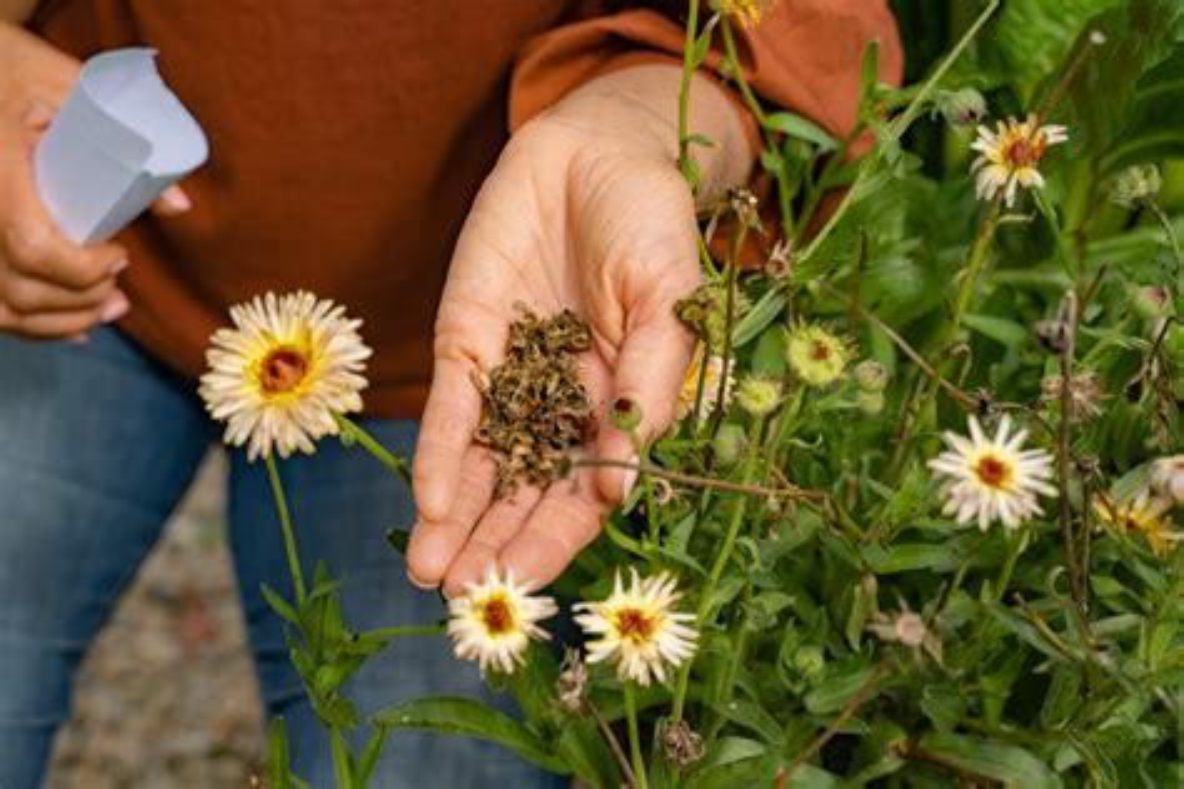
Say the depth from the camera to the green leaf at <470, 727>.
Maybe 85.8 centimeters.
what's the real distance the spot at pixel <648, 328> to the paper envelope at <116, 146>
Best guess: 23.8 centimeters.
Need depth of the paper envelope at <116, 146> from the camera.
97.5 centimeters from the camera.
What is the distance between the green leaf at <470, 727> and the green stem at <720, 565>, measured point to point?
The distance is about 11.5 centimeters.
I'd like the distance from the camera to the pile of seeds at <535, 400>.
Roughly 87.8 centimeters.
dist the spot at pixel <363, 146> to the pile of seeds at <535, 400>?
Roughly 20.8 centimeters in a straight line.
